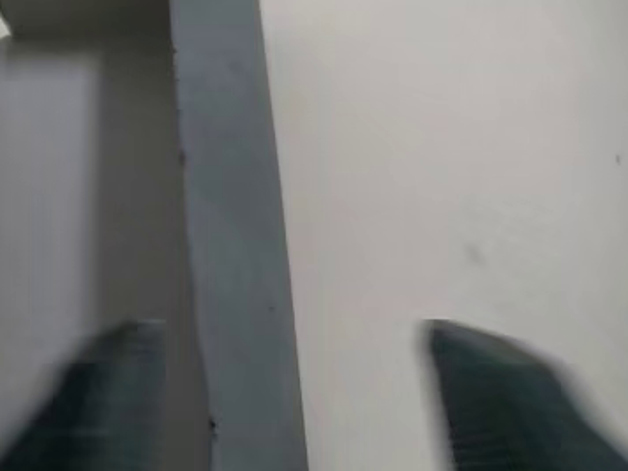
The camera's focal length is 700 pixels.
Q1. The spot at pixel (567, 438) vs the spot at pixel (431, 177), which is nearer the lens?
A1. spot at pixel (567, 438)

Q2. Could you estimate how far the spot at pixel (510, 447) is from the camera? In cm, please. Digits only.
A2. 7.6

Q3. The spot at pixel (59, 48) nearer to the lens than the spot at pixel (330, 267)?
A3. no

Q4. For this image, determine the depth of the spot at pixel (13, 267). In cm, please. Digits only.
A4. 13.9

